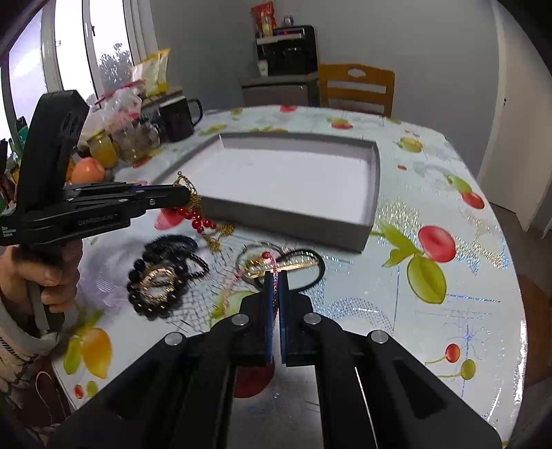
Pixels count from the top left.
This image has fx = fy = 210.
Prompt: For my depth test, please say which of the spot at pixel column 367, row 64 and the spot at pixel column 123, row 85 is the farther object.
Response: It would be the spot at pixel column 367, row 64.

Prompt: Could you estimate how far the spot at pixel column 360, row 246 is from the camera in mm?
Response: Looks like 183 mm.

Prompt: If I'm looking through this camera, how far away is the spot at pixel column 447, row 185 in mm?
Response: I'd say 248 mm.

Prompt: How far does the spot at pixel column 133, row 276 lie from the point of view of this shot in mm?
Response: The camera is 187 mm from the spot at pixel column 133, row 276.

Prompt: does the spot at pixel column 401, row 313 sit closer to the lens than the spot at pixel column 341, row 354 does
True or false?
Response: false

